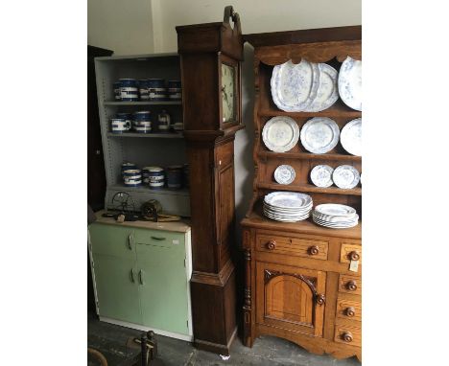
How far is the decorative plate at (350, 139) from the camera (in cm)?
223.4
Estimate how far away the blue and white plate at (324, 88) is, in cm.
221.5
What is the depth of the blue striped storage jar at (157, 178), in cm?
256.2
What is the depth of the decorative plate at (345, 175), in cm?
229.9
